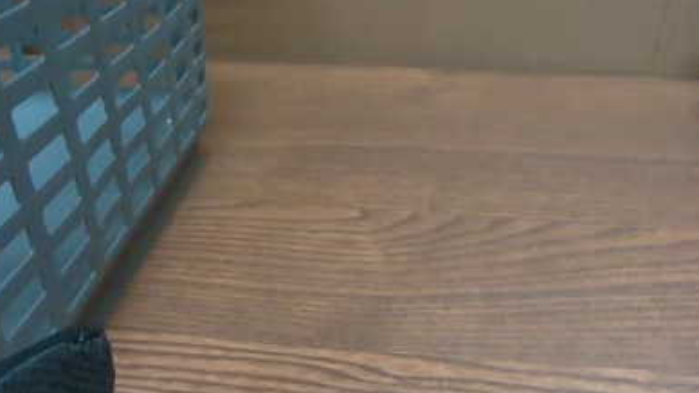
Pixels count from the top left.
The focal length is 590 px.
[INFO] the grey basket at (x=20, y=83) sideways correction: Left: 145 mm
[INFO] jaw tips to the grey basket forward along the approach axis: 134 mm
